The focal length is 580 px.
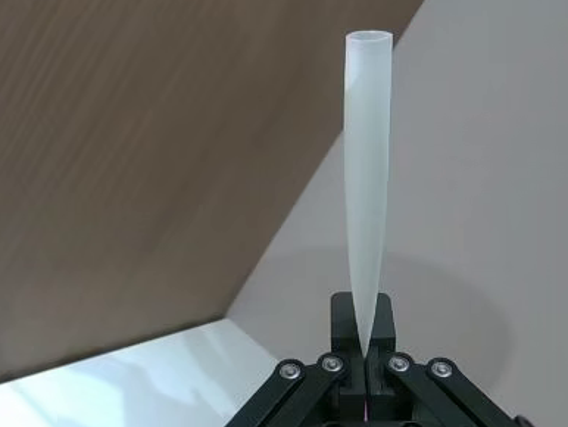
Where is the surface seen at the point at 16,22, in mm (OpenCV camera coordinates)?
(-139, -100, 310)

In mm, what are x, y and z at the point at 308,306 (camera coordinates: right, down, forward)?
(34, 124, 782)

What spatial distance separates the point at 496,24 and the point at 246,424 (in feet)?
2.123

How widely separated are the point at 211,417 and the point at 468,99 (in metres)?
0.465

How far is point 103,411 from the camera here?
0.535 meters

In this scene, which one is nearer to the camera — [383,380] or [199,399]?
[383,380]

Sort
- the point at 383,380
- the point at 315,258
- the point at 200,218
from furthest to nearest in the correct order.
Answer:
the point at 315,258
the point at 200,218
the point at 383,380

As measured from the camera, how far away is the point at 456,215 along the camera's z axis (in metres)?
0.698

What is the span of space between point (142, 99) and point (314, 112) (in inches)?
10.82

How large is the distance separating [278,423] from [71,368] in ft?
1.534

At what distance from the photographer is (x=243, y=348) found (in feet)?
2.577

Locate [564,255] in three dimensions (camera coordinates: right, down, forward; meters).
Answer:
(0.325, 0.049, 0.646)

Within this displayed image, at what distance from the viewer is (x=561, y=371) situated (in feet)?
2.142

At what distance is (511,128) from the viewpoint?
2.188 ft

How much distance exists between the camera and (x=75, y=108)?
380mm

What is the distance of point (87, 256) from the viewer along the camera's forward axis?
491mm

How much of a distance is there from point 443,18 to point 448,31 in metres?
0.018

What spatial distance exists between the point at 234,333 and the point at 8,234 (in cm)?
45.2

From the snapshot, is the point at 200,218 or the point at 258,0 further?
the point at 200,218

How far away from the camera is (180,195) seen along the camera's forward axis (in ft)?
1.795

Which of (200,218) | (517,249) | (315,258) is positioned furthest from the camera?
(315,258)

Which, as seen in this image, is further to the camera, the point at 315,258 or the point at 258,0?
the point at 315,258

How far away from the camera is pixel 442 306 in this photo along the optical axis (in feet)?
2.329
